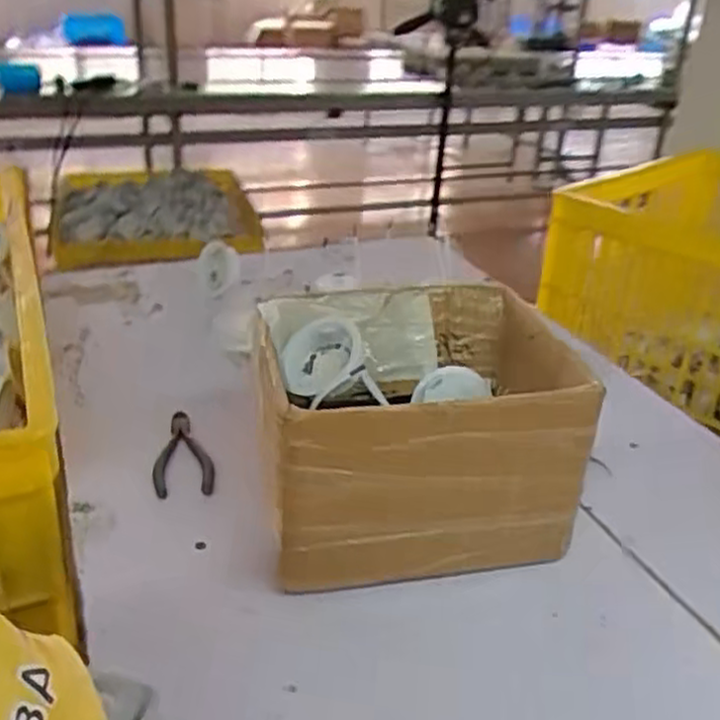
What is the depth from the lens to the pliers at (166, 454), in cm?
69.0
